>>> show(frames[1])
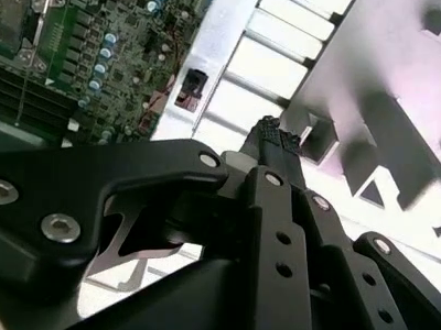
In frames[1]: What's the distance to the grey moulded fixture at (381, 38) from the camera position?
It's 0.341 metres away.

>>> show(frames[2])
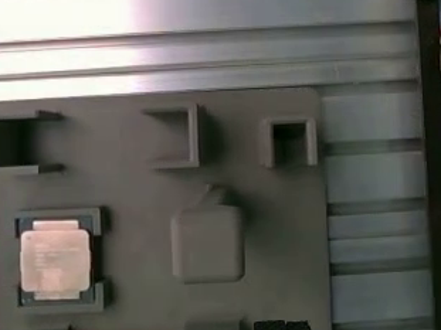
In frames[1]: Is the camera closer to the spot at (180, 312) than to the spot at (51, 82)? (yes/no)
yes

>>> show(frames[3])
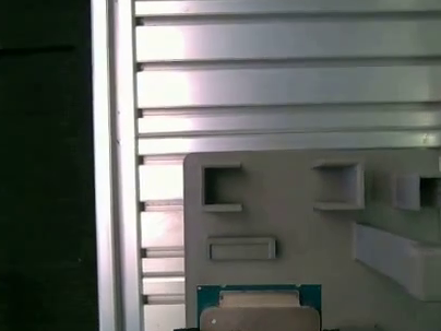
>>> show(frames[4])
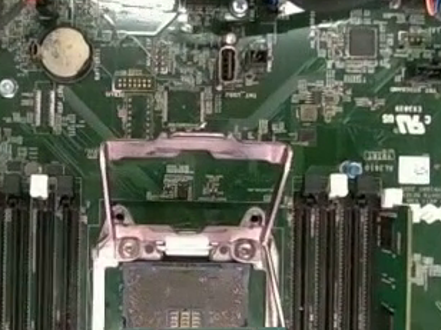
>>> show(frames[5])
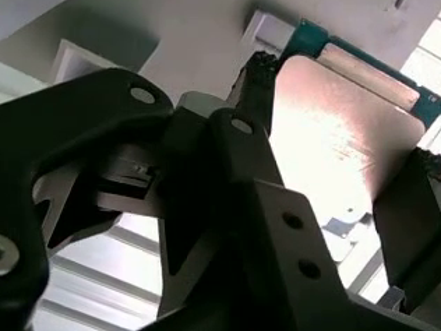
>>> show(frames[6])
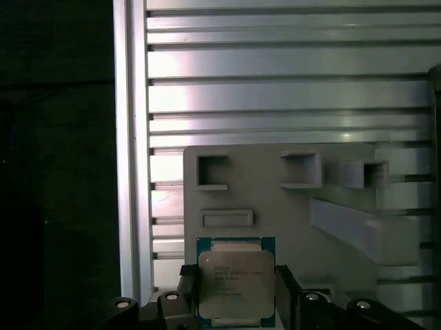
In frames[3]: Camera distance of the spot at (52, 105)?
Maybe 1.220 metres.

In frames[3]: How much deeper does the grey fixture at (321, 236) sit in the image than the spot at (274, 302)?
by 0.211 metres

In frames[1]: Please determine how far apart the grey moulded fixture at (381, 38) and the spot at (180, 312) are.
My estimate is 0.324 metres.

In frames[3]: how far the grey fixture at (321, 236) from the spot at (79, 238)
I get 0.975 metres.

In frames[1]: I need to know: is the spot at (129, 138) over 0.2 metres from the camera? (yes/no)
yes

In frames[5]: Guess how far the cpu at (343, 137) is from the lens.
The cpu at (343, 137) sits about 0.143 metres away.

